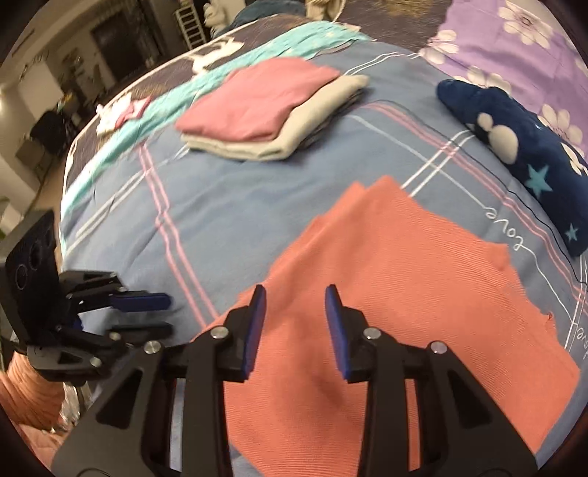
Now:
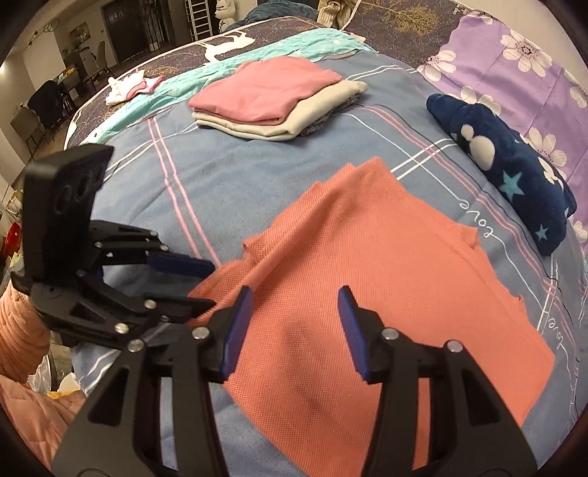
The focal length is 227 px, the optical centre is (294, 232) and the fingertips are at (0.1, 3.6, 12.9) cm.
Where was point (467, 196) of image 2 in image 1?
[493, 201]
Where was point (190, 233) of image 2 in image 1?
[185, 283]
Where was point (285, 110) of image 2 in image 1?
[277, 122]
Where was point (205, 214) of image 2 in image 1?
[199, 259]
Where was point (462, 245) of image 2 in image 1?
[489, 266]
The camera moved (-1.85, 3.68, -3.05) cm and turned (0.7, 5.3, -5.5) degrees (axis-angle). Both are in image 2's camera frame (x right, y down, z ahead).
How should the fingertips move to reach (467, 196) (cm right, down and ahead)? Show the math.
Same point in image 1: (493, 201)
Lens distortion: too large to triangulate
Estimated depth ~ 23.5 cm
Right of the camera ~ 23.2 cm
Down from the camera ~ -4.9 cm
Offset = (right, down, depth) - fingertips = (23.2, -4.9, 23.5) - (0.1, 3.6, 12.9) = (23.1, -8.5, 10.6) cm
Would closing now pinch that exact spot? no
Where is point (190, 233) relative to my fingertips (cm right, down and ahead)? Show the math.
Same point in image 1: (185, 283)
Lens distortion: too large to triangulate
Estimated depth ~ 20.9 cm
Right of the camera ~ -10.3 cm
Down from the camera ~ 0.1 cm
Offset = (right, down, depth) - fingertips = (-10.3, 0.1, 20.9) - (0.1, 3.6, 12.9) = (-10.4, -3.5, 8.0) cm
Would closing now pinch that exact spot? no
